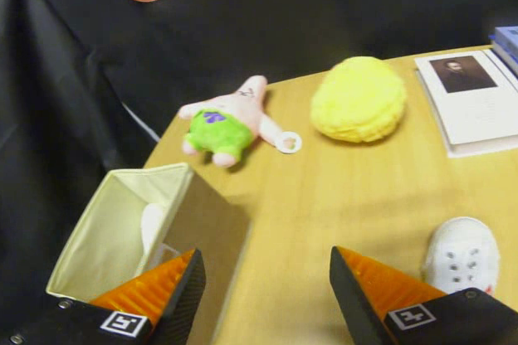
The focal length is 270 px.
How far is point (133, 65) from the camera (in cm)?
89.1
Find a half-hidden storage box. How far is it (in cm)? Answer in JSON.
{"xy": [106, 255], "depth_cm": 36.4}
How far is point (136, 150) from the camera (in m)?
1.044
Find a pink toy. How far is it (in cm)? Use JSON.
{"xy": [232, 120], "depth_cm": 49.0}
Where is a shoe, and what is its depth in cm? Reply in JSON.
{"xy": [460, 268], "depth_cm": 18.5}
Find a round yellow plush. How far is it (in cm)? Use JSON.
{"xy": [360, 95], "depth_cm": 37.4}
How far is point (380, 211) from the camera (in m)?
0.331
